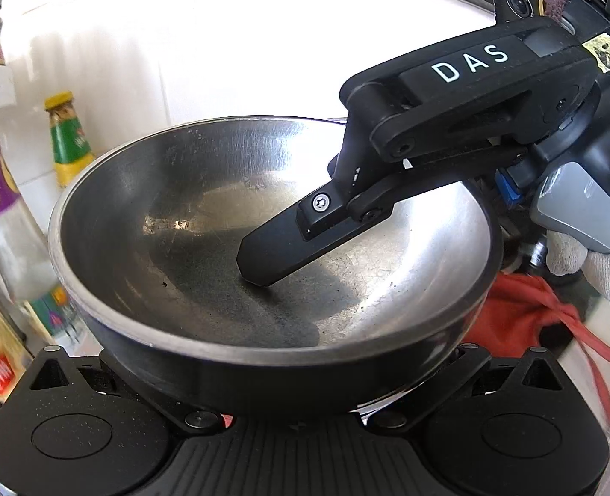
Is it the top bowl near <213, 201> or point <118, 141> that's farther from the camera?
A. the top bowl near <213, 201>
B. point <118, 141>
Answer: B
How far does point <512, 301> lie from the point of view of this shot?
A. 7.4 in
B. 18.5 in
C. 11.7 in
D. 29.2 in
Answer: C
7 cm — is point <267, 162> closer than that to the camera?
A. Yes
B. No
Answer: B
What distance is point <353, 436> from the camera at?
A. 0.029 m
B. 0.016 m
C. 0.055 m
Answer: C
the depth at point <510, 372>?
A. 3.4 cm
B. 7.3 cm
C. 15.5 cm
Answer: B
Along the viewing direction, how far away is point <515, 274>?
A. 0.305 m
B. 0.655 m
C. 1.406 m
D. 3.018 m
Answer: A
